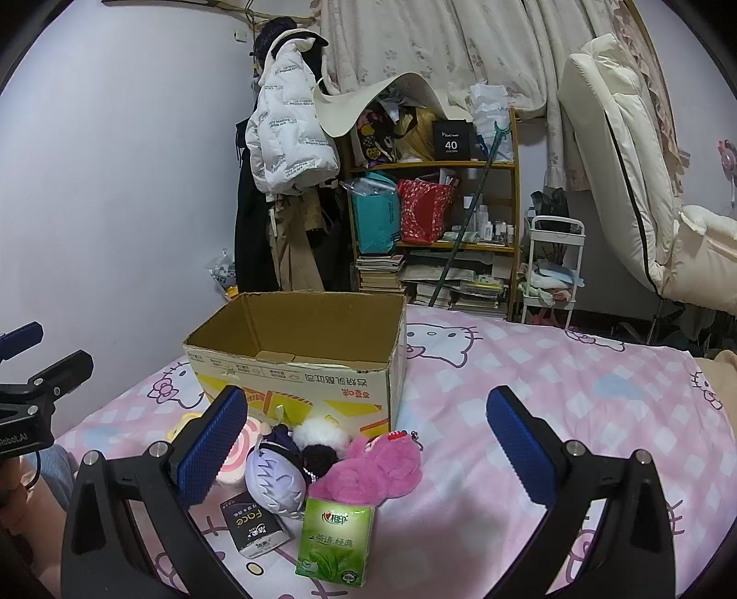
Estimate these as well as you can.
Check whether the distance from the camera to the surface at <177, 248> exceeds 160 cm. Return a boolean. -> false
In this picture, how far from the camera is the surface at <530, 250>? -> 80.1 cm
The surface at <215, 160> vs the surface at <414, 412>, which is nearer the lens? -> the surface at <414, 412>
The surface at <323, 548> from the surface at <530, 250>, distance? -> 93.1 cm
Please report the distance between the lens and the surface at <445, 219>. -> 108.4 cm
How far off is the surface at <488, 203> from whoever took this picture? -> 111.8 cm
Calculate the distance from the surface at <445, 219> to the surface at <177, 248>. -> 116.0 cm
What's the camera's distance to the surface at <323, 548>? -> 15.6 cm
